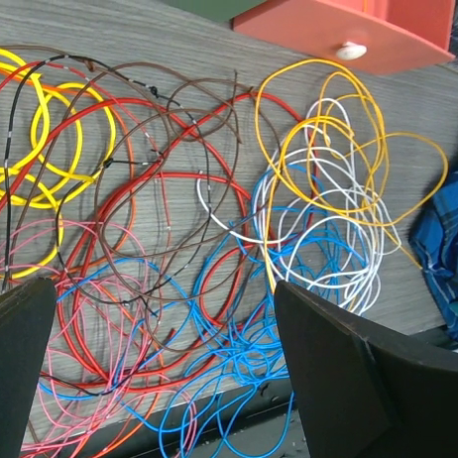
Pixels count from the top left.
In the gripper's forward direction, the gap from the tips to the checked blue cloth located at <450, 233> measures 8.0 inches.
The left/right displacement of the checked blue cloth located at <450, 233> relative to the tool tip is 12.8 inches right.
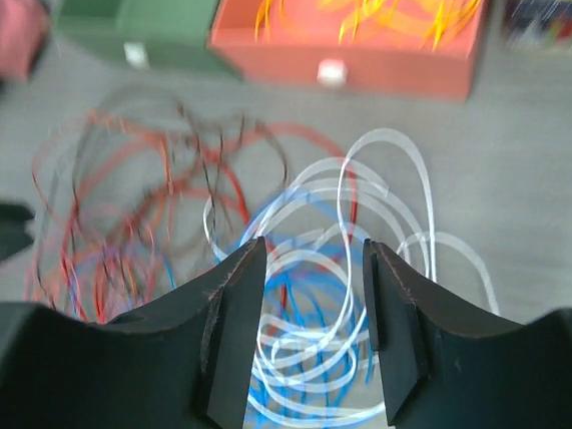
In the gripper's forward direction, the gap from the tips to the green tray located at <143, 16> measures 12.9 inches.
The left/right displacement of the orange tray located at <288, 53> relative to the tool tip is 0.9 inches left.
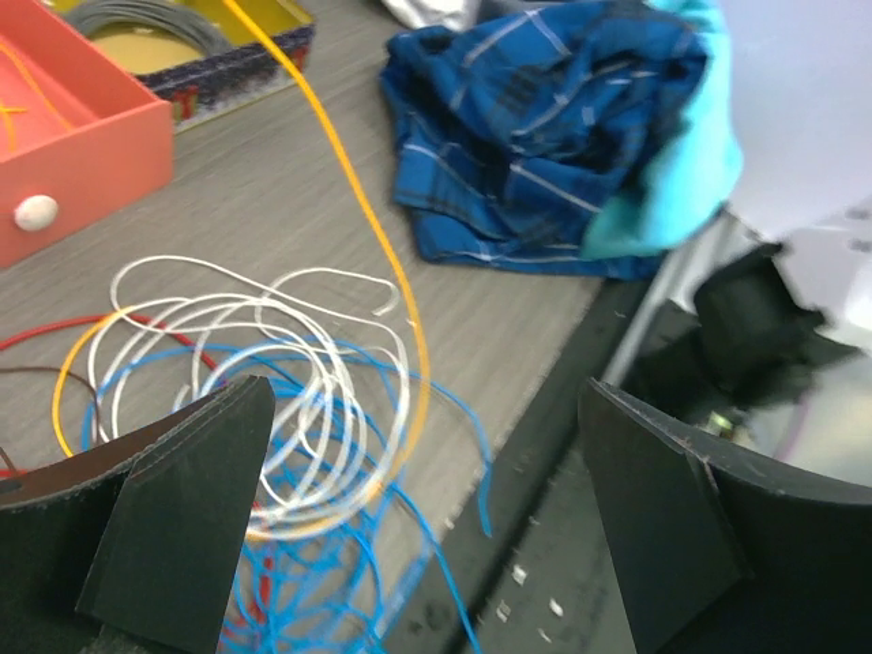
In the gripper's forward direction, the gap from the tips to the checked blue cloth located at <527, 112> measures 11.8 inches.
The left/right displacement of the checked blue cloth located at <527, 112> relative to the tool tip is 2.9 inches right.
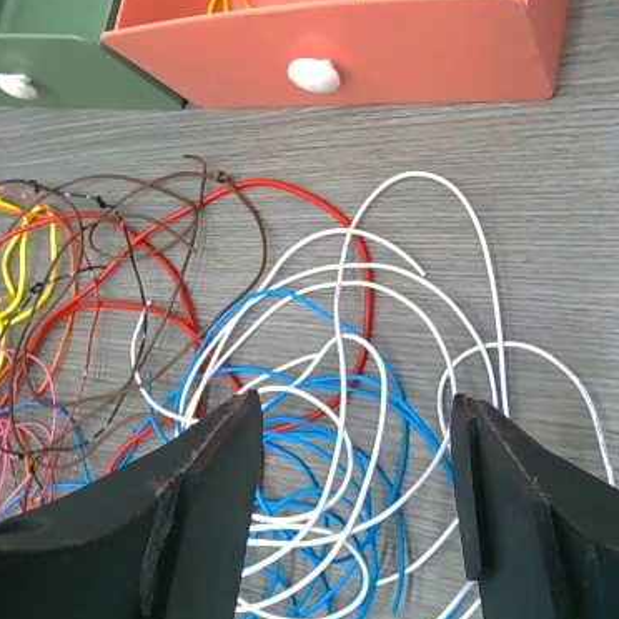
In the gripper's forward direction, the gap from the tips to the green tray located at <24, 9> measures 13.7 inches.
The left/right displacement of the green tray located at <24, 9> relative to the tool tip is 8.7 inches left.
